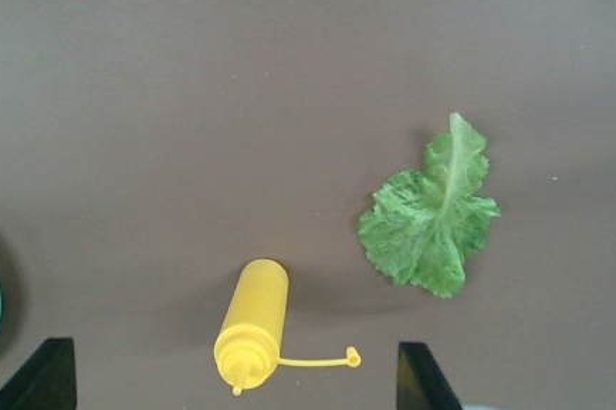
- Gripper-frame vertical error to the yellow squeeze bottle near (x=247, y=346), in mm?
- down: 100 mm
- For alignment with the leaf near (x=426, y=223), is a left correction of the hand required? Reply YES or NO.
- NO
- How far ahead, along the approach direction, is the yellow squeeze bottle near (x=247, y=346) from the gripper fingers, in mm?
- approx. 210 mm
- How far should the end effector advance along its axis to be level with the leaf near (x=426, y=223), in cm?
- approx. 32.8 cm
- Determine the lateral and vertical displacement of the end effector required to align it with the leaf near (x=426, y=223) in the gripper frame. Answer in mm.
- right: 148 mm, down: 41 mm
